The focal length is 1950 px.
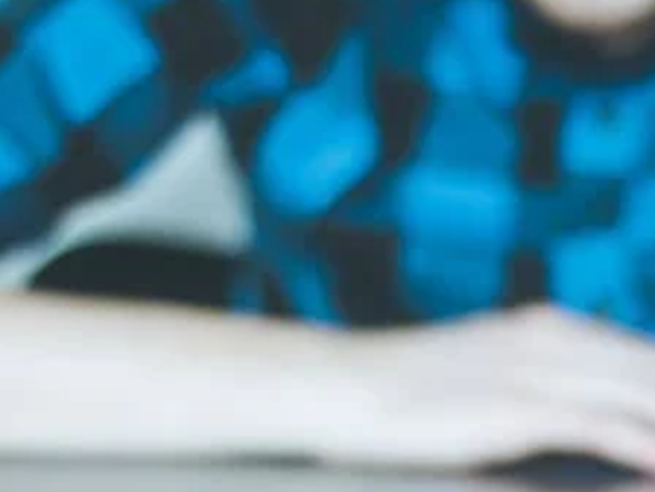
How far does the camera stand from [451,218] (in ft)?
4.38

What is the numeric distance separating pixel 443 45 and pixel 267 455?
44cm

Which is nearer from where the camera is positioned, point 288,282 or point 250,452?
point 250,452

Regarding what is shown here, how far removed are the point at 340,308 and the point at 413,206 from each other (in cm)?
9

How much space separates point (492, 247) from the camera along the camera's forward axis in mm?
1335

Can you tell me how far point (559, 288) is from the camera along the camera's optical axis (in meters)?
1.33

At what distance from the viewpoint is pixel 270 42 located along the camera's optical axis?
4.38 feet

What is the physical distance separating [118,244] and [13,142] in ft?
0.43

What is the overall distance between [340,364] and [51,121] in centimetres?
32

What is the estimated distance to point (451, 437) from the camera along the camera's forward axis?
0.98 meters

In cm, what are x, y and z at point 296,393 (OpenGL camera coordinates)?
(-2, -8, -100)

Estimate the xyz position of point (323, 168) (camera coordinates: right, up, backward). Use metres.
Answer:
(0.00, 0.05, -1.34)

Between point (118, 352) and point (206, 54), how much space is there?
356 mm

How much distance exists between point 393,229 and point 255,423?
0.37 metres

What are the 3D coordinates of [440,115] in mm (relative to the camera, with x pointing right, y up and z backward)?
(77, 89, -1339)

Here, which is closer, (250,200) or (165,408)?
(165,408)

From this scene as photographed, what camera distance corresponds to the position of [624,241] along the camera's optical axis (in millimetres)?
1333

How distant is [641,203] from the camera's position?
133 centimetres

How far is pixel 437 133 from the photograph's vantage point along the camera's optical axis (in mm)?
1336

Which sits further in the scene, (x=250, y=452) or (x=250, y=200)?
(x=250, y=200)

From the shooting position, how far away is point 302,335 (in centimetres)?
104
